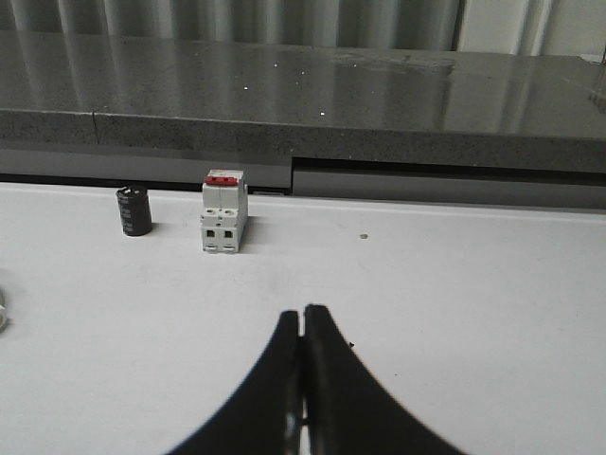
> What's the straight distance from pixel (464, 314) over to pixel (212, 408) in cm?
About 22.1 centimetres.
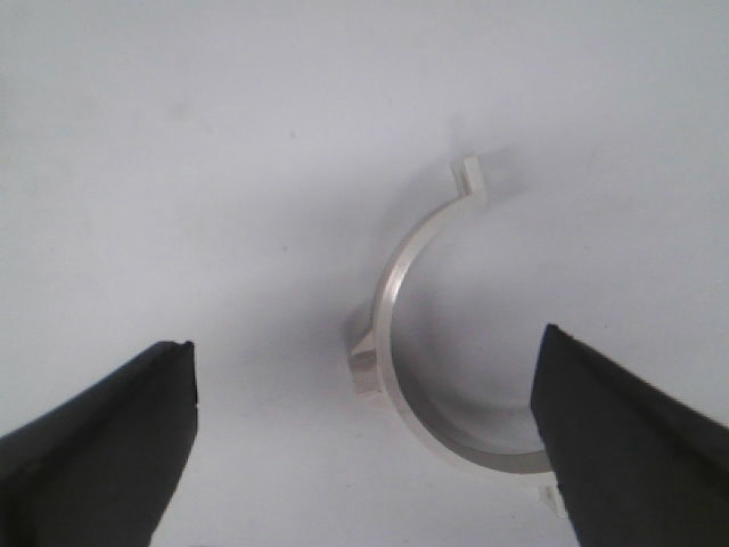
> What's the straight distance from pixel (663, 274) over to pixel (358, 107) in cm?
About 14.8 centimetres.
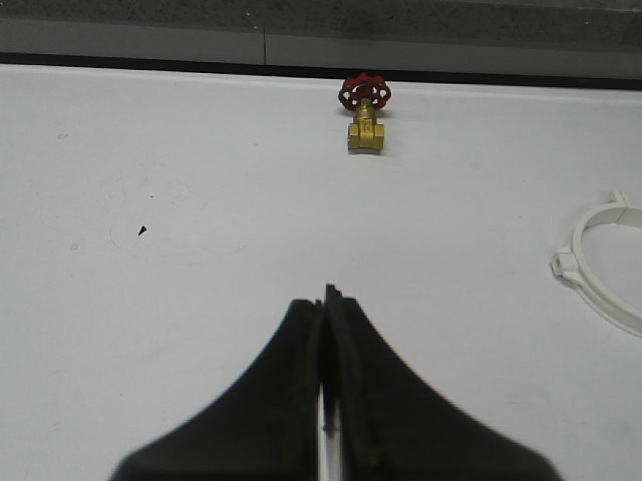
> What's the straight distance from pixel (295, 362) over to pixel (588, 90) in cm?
About 57.7 centimetres.
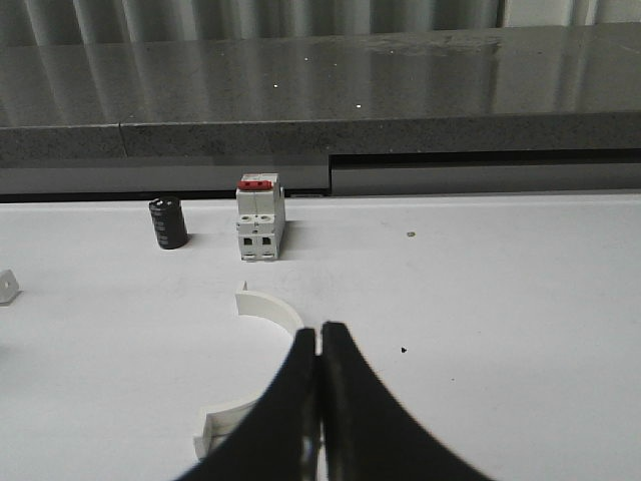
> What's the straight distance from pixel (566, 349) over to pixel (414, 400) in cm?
About 12.0 centimetres.
